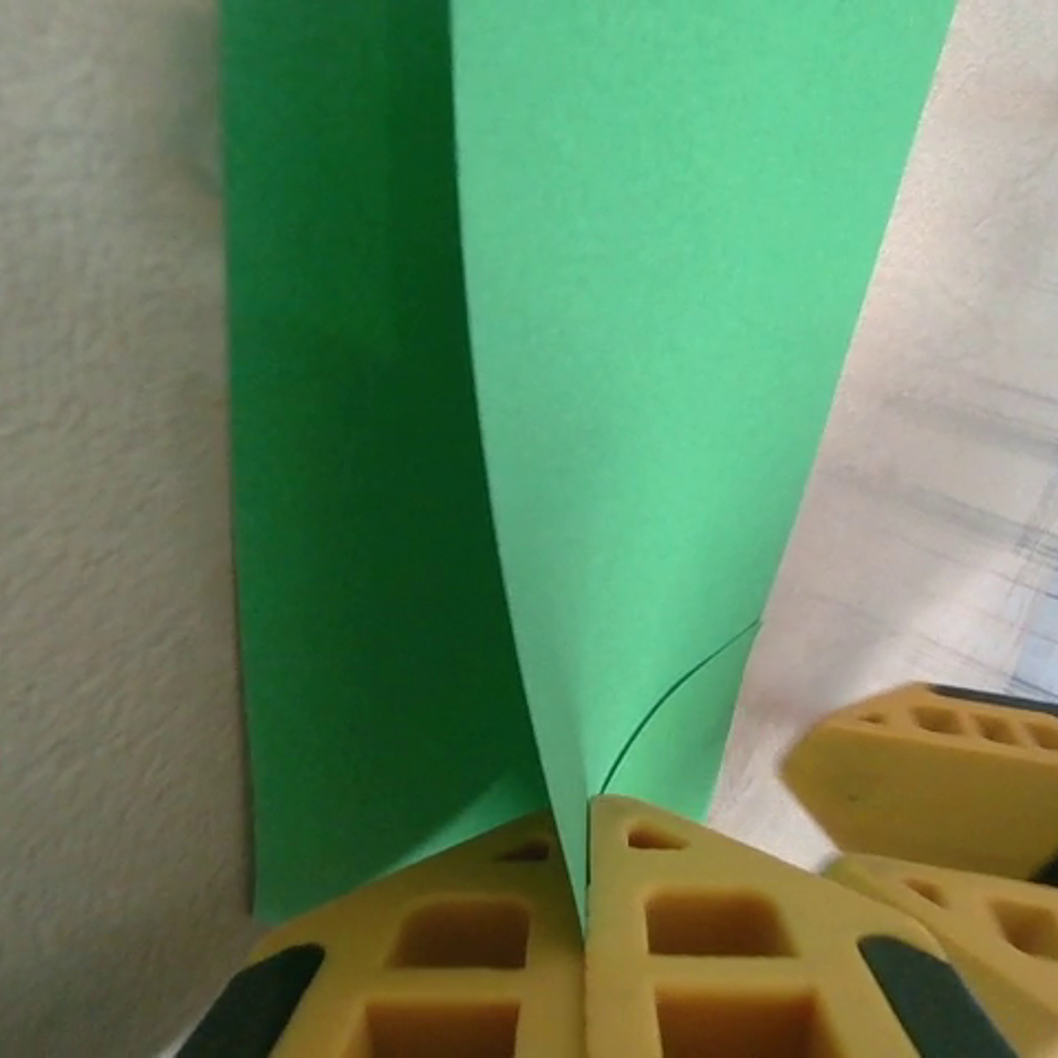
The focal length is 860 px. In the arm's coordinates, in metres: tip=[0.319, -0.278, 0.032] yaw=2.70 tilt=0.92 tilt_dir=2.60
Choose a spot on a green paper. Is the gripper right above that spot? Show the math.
Green paper: pixel (684, 164)
Where the gripper would land: (500, 785)
Gap right in the image: about 0.029 m
Gap up in the image: about 0.065 m
Image right, in the arm's axes = (cos(yaw), sin(yaw)) = (cos(2.70), sin(2.70)) = (-0.904, 0.427)
Image up, in the arm's axes = (-sin(yaw), cos(yaw)) = (-0.427, -0.904)
Move = gap right * image right + gap up * image up = 0.029 * (-0.904, 0.427) + 0.065 * (-0.427, -0.904) = (-0.054, -0.046) m
Target = tip + move = (0.319, -0.278) + (-0.054, -0.046) = (0.265, -0.324) m
Length of the move = sqrt((-0.054)^2 + (-0.046)^2) = 0.071 m
Lined up (within 0.02 m)? 0.071 >= 0.02, so no
